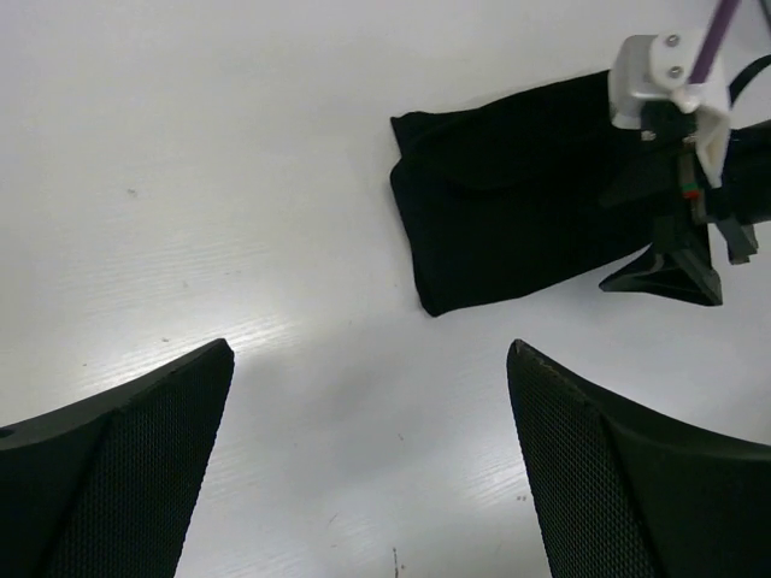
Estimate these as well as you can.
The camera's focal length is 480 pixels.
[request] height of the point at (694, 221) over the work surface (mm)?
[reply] Its height is 184 mm.
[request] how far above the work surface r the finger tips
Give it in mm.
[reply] The tips are 234 mm up.
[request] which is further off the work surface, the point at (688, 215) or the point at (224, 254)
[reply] The point at (688, 215) is higher.
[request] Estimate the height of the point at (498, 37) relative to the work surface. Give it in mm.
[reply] It's 0 mm up.
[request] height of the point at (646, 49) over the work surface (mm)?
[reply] It's 211 mm up.
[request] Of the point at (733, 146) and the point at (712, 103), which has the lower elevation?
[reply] The point at (733, 146) is lower.
